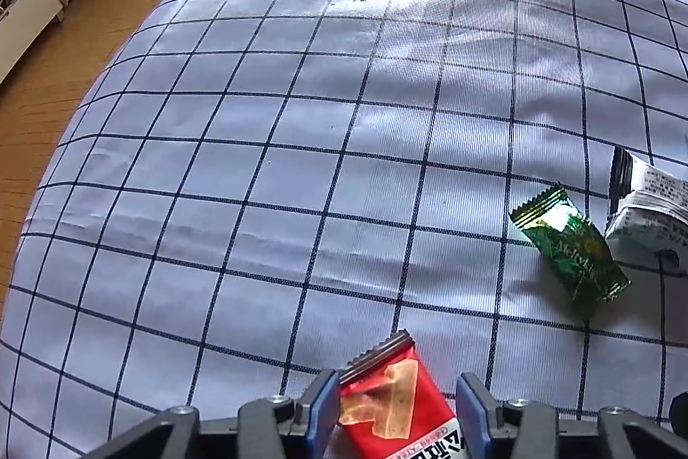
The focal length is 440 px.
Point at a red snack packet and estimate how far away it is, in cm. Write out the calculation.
Position in the image: (403, 430)
Endpoints: (356, 449), (445, 400)
Size in pixels = √((445 - 356)² + (449 - 400)²) = 102 px
True size ≈ 3.5 cm
Depth = focal length · true size / size in pixels = 440 · 3.5 / 102 = 15.1 cm
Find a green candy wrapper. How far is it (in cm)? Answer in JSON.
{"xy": [576, 250], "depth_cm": 17.5}
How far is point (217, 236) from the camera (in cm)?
19.8
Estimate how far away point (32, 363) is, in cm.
17.5
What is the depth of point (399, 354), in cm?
15.5
